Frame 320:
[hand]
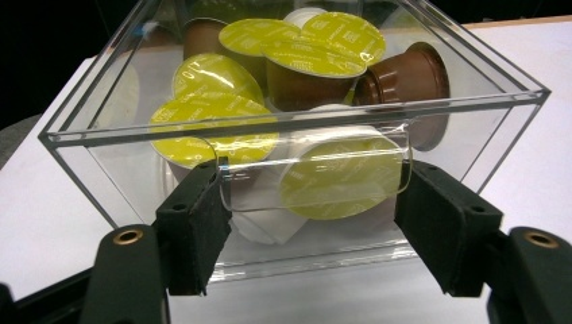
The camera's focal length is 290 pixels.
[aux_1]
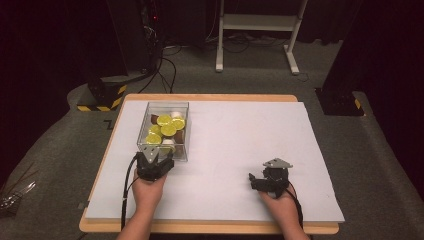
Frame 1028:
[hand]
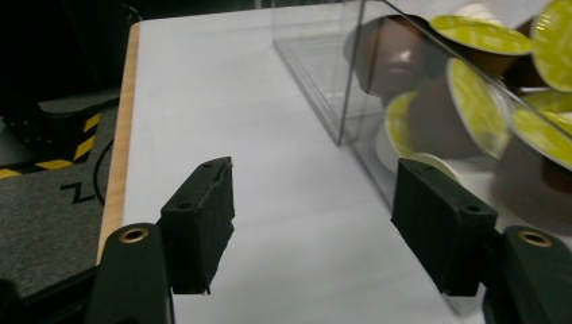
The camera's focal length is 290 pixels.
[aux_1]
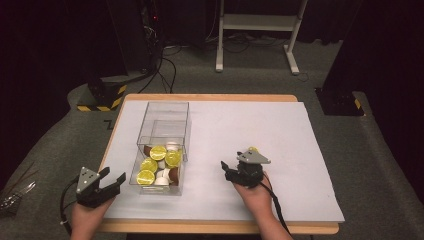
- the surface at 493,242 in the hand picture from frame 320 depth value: 7.2 cm
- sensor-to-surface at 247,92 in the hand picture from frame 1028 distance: 37.5 cm
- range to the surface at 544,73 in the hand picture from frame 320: 37.0 cm
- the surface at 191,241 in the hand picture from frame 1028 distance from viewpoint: 7.2 cm
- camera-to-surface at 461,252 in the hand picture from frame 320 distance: 7.4 cm
